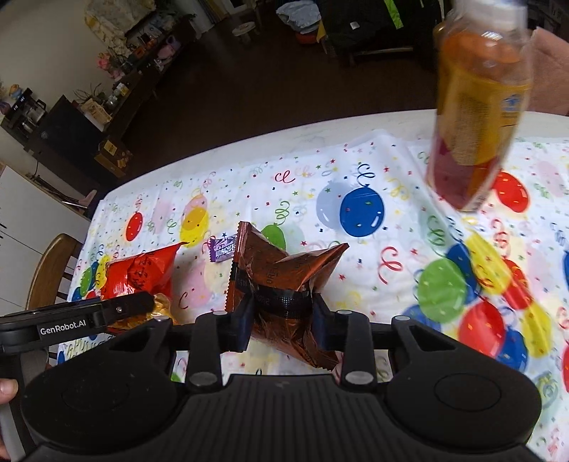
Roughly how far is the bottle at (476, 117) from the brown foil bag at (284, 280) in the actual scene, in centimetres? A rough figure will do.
Straight line: 15 cm.
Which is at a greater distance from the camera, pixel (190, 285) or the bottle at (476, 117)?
Pixel (190, 285), I'd say.
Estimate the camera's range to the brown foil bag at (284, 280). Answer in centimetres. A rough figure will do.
Maybe 13 cm.
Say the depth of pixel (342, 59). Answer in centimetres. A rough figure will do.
Around 152 cm.
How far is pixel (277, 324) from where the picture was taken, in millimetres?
I'd say 131 mm.
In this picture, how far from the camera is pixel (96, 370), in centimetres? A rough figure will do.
Estimated at 5 cm.
